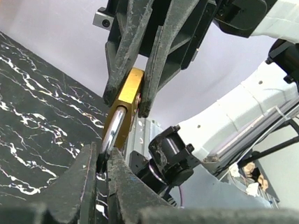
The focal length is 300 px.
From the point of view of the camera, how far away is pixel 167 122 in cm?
88.0

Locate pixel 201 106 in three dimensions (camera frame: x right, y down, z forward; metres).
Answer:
(0.138, -0.015, 0.855)

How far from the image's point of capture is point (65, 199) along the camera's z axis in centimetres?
7.9

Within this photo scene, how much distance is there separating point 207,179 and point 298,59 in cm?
44.2

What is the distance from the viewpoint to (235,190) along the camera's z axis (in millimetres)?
917

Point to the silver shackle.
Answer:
(112, 129)

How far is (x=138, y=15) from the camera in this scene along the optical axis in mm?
162

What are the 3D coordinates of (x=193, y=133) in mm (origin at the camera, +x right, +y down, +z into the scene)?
(74, 37, 547)

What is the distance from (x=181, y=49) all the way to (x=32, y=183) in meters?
0.348

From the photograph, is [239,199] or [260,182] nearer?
[239,199]

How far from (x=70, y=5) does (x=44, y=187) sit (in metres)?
0.451

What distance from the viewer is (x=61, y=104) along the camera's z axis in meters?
0.650

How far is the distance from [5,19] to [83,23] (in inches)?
7.79

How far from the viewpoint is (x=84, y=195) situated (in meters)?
0.084

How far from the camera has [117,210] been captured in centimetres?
7.2

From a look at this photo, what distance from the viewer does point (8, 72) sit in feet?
1.990

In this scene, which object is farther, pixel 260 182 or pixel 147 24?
pixel 260 182

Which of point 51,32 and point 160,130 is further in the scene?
point 160,130
